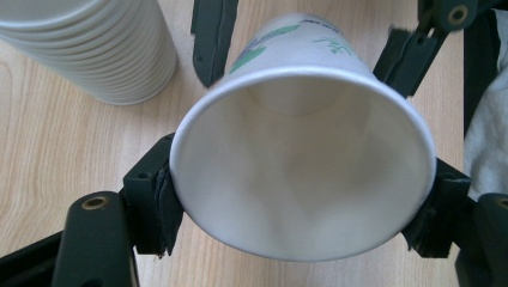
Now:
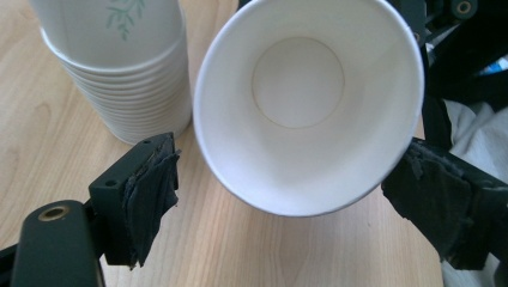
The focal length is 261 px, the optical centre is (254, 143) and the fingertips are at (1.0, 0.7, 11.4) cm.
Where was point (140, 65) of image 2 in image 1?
[87, 5]
